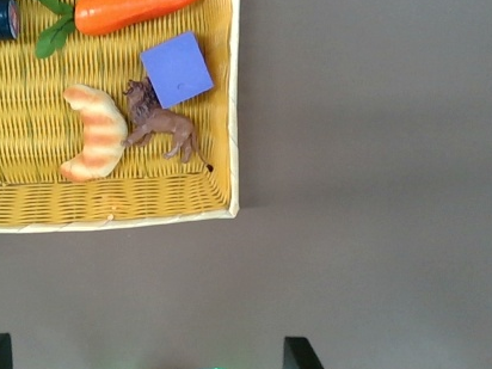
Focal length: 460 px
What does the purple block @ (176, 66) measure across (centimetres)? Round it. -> ~6 centimetres.
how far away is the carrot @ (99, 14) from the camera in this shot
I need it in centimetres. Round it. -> ~47 centimetres.
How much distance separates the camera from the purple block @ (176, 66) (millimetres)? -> ~477 millimetres.
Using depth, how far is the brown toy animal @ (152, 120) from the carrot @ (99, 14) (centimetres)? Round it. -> ~12 centimetres.
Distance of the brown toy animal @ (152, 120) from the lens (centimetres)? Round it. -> ~52 centimetres.
